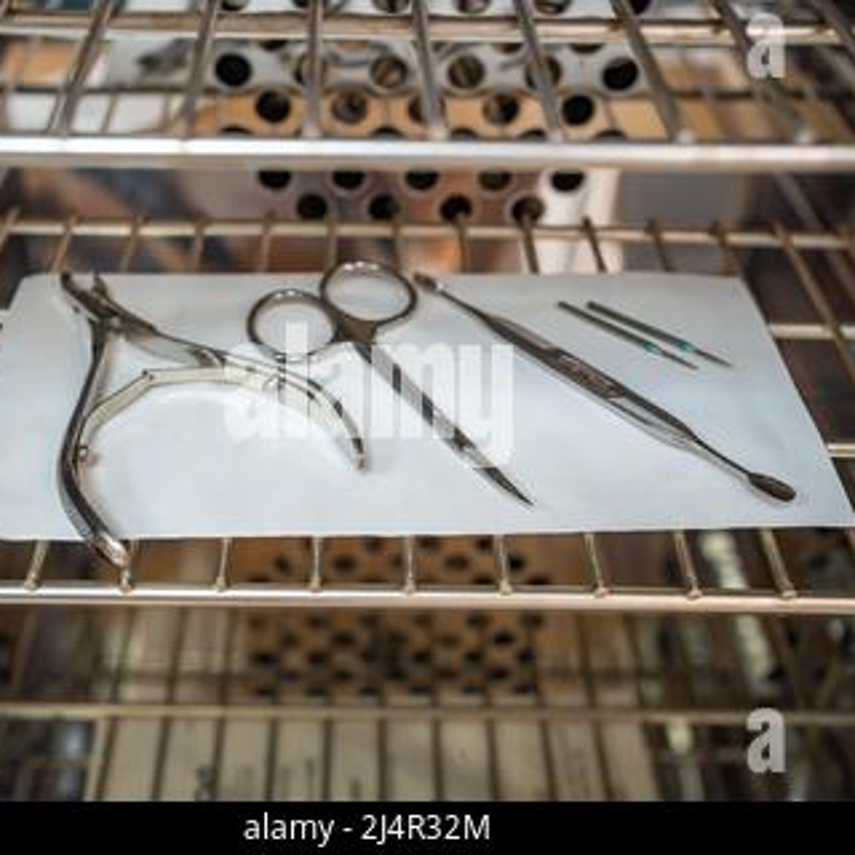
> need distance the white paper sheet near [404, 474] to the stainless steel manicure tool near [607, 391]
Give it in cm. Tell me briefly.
Estimated: 5.7 centimetres.
